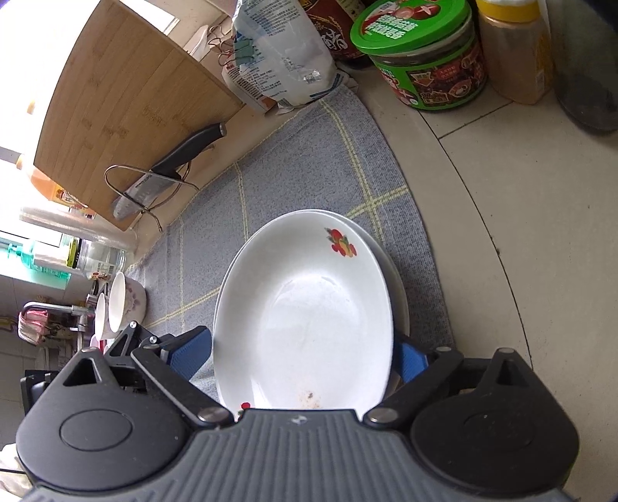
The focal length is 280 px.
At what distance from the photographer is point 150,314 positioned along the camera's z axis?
1.504 feet

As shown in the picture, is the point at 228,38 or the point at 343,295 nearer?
the point at 343,295

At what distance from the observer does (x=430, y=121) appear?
20.4 cm

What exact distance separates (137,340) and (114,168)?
300 millimetres

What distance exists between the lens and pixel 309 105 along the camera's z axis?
0.296 m

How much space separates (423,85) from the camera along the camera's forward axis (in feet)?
0.568

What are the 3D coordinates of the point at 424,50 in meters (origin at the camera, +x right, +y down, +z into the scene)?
(0.084, -0.144, 0.138)

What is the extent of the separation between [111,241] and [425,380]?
25.74 inches

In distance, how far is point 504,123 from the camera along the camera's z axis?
161mm

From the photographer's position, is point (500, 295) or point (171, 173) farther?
point (171, 173)

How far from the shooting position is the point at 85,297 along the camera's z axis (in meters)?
0.937

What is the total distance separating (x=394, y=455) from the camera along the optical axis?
0.045 meters

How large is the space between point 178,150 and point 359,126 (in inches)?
9.19

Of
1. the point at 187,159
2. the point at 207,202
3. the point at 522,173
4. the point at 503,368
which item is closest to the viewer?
the point at 503,368

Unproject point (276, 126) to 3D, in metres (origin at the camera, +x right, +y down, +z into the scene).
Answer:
(-0.028, -0.178, 0.338)

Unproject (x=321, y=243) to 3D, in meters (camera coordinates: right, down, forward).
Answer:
(0.014, -0.013, 0.175)

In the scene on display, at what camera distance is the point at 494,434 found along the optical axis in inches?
1.70

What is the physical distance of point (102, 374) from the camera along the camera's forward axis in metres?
0.066

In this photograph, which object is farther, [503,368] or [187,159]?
[187,159]

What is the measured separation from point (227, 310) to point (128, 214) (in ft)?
1.203

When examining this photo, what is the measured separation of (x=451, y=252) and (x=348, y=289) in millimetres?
81

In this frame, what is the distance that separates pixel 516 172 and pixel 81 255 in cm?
78.5

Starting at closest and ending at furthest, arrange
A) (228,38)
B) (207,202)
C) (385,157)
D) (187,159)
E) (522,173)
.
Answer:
(522,173) → (385,157) → (228,38) → (187,159) → (207,202)
